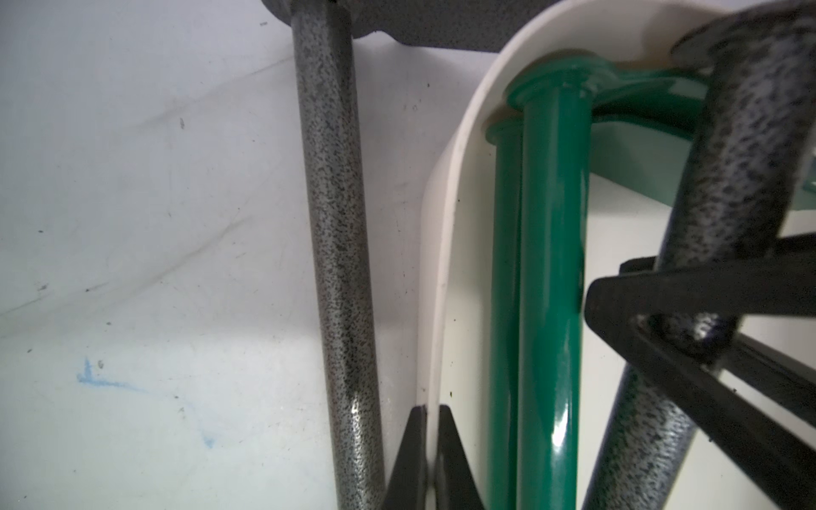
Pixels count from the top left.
Which way the green hoe at (x=551, y=265) moves to reach the grey hoe at (x=741, y=133), left or right in the image: right.
The vertical direction in the picture that takes the green hoe at (x=551, y=265) to the grey hoe at (x=741, y=133) is up.
